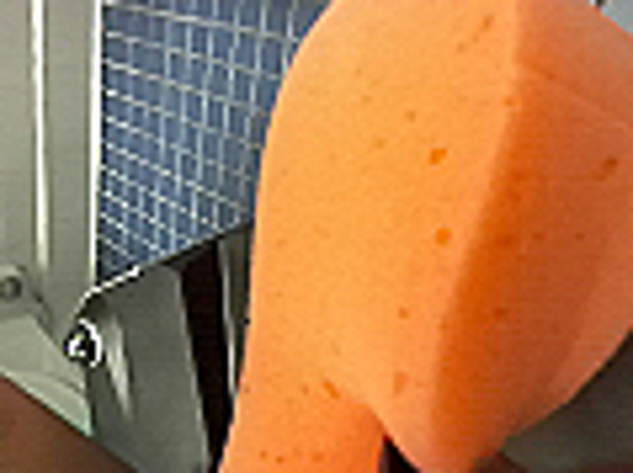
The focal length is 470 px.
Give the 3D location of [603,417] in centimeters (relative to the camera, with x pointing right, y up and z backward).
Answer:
(13.8, -8.7, -21.2)

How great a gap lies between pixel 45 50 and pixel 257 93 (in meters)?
0.47

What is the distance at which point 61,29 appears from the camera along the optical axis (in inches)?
35.21

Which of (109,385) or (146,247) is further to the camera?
(146,247)

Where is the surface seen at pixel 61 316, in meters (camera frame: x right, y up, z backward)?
(-0.573, -0.180, -1.075)

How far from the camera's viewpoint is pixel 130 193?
958mm

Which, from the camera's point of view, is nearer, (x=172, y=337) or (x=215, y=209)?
(x=172, y=337)

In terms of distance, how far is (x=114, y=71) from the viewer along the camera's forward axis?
921mm

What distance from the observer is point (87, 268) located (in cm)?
109.2

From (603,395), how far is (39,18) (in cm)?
101.6

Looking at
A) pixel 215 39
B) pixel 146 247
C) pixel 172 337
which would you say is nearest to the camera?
pixel 172 337

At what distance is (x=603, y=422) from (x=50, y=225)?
3.458 ft

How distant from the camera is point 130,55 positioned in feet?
2.89

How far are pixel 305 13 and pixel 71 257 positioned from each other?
0.76 metres

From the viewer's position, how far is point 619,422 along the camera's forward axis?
208 mm

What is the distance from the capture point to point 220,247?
0.46 m

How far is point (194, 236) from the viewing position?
854mm
